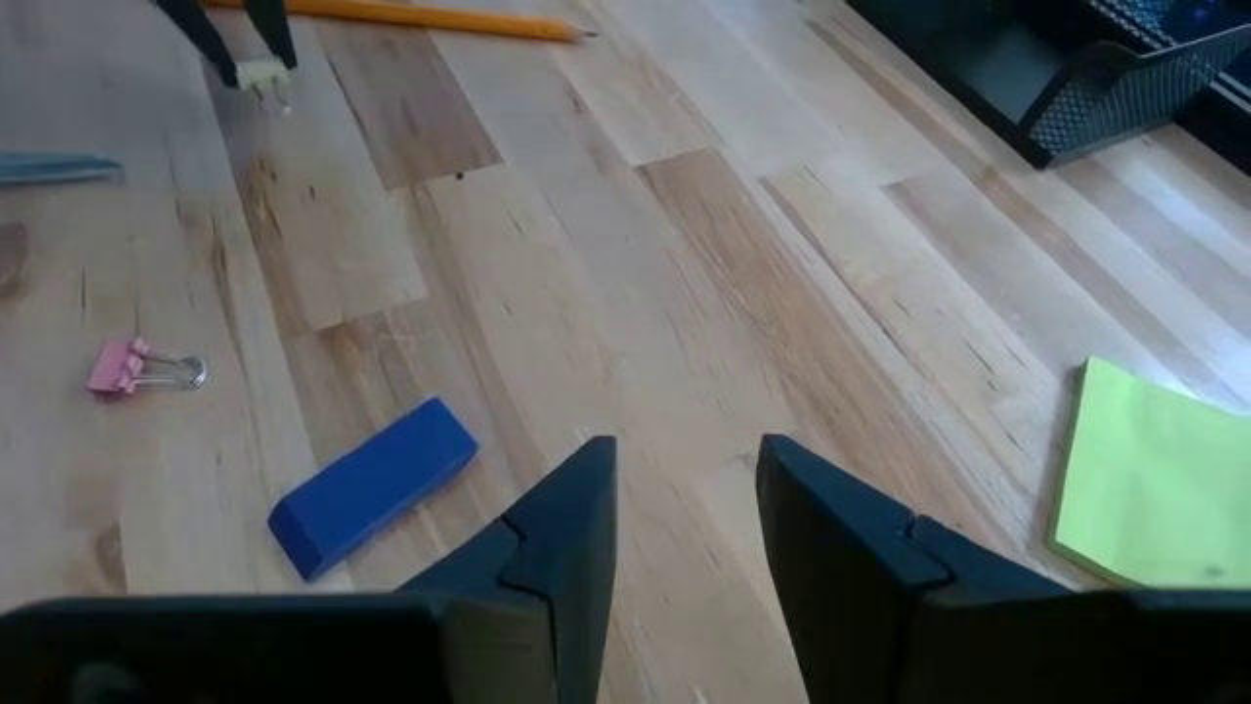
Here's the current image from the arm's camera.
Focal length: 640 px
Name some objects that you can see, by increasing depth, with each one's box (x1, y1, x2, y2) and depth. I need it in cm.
1. blue eraser: [268, 399, 477, 581]; 15.1 cm
2. pink binder clip: [88, 338, 207, 395]; 16.6 cm
3. green sticky note pad: [1052, 358, 1251, 589]; 18.8 cm
4. black mesh tray: [850, 0, 1251, 168]; 26.4 cm

